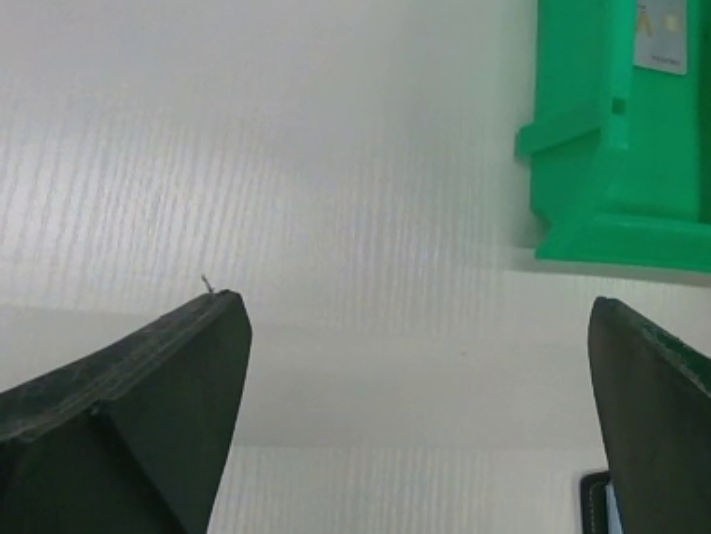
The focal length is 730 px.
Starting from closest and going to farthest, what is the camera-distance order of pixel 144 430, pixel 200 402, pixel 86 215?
pixel 144 430, pixel 200 402, pixel 86 215

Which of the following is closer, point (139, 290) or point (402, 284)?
point (139, 290)

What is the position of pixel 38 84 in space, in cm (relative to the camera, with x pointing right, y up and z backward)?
(-11.9, 6.9, -28.5)

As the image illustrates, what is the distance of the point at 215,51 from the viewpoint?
0.992ft

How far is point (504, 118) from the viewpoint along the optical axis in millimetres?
335

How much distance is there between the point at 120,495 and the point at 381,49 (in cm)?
26.0

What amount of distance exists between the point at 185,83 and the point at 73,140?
0.048 meters

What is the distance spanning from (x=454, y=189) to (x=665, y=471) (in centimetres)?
24.1

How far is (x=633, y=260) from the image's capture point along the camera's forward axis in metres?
0.318

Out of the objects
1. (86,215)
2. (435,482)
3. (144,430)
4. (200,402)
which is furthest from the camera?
(435,482)

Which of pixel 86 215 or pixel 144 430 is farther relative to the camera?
pixel 86 215

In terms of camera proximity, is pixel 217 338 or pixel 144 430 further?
pixel 217 338

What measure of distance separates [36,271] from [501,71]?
214 mm

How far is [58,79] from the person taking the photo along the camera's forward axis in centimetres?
28.7

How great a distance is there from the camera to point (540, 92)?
333 mm

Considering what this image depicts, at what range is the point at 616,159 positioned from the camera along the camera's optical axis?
0.266m

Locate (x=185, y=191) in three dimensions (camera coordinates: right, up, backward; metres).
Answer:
(-0.066, 0.030, -0.297)

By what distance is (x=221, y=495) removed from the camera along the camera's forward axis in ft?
0.967

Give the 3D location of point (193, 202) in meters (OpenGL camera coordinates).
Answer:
(-0.064, 0.026, -0.298)

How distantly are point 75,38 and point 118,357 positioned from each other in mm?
219

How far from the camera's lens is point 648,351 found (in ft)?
0.343

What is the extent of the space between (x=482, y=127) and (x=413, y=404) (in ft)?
0.422

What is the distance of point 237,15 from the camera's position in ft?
1.002
